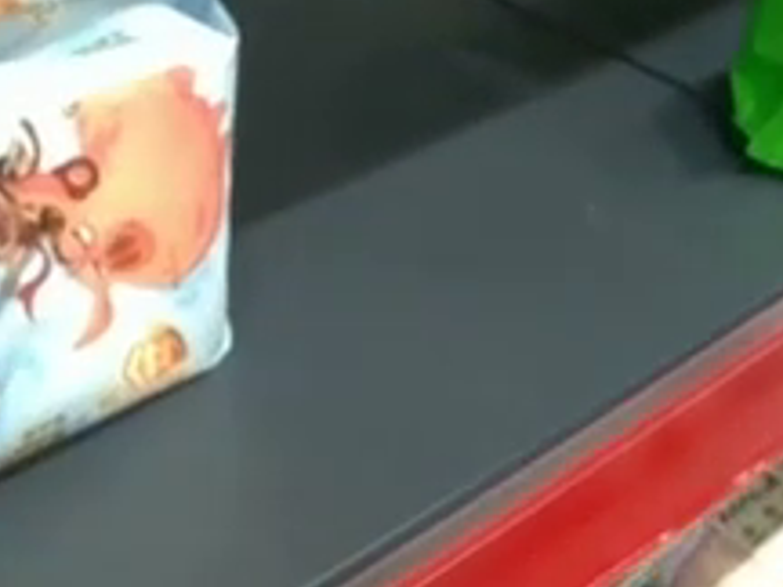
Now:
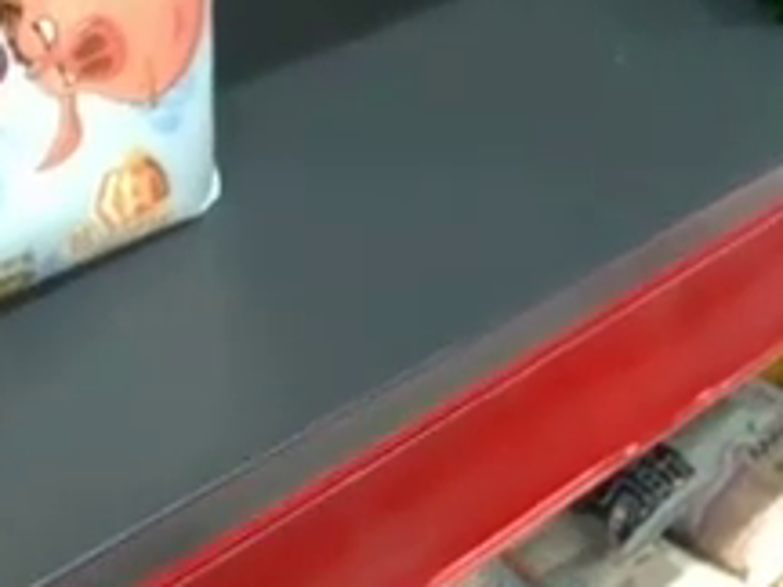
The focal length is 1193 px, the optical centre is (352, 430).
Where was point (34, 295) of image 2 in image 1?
[65, 446]
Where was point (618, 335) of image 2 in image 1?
[585, 489]
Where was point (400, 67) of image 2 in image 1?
[394, 212]
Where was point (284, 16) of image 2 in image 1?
[291, 154]
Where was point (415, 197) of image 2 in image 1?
[406, 352]
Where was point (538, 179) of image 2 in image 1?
[517, 336]
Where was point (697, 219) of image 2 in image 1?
[658, 381]
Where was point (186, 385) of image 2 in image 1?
[203, 542]
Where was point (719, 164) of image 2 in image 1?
[680, 325]
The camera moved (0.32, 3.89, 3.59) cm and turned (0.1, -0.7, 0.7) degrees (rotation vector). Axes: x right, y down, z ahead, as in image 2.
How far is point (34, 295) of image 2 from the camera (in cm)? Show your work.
Match in image 1: (65, 446)
Lens distortion: small
With the camera's turn undone = (65, 446) rotated by (-0.1, 0.7, -0.7) degrees = (81, 451)
Shift in y = 451 - 295 = 156 px
Pixels from centre = 451 - 430 = 21 px
Depth = (focal length × move down - pixels from centre × move ahead) / shift = (1193 × 3.89 - 21 × 3.59) / 156 = (4640.77 - 75.39) / 156 = 4565.38 / 156 = 29.3 cm
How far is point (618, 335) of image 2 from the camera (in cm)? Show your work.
Match in image 1: (585, 489)
Lens distortion: small
With the camera's turn undone = (585, 489) rotated by (-0.1, 0.7, -0.7) degrees = (601, 488)
Shift in y = 488 - 335 = 153 px
Pixels from centre = 488 - 430 = 58 px
Depth = (focal length × move down - pixels from centre × move ahead) / shift = (1193 × 3.89 - 58 × 3.59) / 153 = (4640.77 - 208.22) / 153 = 4432.55 / 153 = 29.0 cm
